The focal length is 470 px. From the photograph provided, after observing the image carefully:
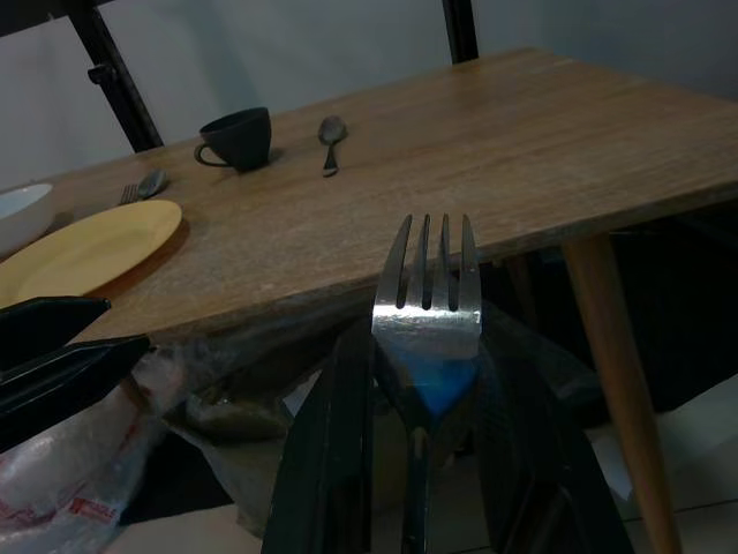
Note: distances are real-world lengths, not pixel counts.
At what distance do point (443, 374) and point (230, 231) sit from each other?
1.280ft

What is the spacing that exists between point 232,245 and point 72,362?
252mm

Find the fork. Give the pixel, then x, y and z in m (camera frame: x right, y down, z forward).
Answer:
[427,327], at (0.012, 0.012, 0.096)

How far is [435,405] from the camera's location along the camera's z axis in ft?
0.291

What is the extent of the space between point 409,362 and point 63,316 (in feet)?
0.652

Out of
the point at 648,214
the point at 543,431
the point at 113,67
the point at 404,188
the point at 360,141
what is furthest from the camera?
the point at 113,67

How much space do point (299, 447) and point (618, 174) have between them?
351mm

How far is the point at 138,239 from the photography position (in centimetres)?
48.9

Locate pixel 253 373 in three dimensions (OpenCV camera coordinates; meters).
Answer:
(-0.171, 0.152, 0.682)

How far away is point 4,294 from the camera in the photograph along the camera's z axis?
45.8 cm

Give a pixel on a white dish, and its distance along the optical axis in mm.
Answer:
[22,214], 558 mm

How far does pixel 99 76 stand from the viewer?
1080mm

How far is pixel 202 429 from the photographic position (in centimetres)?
69.5

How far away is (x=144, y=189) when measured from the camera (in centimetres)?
63.0

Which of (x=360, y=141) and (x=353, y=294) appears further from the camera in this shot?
(x=360, y=141)

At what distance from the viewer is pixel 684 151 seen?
34.9 centimetres

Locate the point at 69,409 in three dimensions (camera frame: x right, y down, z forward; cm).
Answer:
(-10.9, 5.1, 16.8)

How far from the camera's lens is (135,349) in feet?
0.611

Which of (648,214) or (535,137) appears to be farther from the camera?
(535,137)
